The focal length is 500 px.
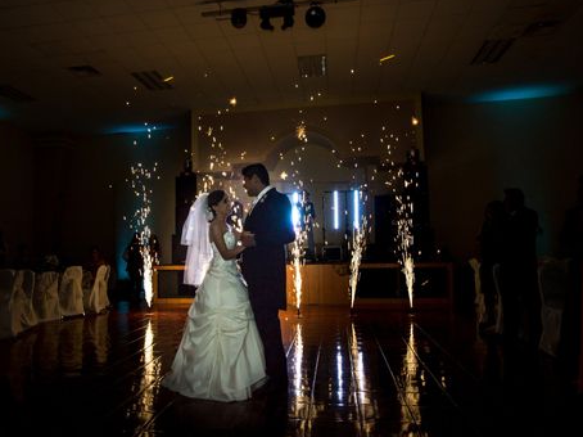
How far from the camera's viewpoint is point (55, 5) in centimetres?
649

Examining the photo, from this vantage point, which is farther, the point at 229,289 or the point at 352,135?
the point at 352,135

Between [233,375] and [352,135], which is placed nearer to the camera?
[233,375]

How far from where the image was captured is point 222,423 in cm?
273

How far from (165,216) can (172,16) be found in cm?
628

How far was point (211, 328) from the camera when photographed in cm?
325

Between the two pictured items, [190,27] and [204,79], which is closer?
[190,27]

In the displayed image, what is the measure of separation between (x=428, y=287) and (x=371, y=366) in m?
5.50

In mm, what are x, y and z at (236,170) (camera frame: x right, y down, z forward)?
(-1213, -1055, 11067)

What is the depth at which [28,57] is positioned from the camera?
8.02 metres

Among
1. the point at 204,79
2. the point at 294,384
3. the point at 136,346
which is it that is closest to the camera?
the point at 294,384

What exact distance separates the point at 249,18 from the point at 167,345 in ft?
15.1

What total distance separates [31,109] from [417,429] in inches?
425

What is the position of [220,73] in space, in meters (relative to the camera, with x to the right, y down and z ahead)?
(-1.31, -2.63, 9.18)

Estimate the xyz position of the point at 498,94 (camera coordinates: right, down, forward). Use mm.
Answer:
(4365, -2612, 11068)

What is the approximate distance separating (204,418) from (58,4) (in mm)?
5931

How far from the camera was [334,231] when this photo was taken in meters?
11.3

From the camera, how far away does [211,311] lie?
10.7ft

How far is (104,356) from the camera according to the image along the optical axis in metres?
4.67

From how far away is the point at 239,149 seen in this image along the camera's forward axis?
36.4ft

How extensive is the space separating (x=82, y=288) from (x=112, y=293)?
3.33 metres

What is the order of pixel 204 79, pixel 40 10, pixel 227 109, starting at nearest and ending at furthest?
pixel 40 10, pixel 204 79, pixel 227 109

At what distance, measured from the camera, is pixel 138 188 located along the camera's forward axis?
41.5ft
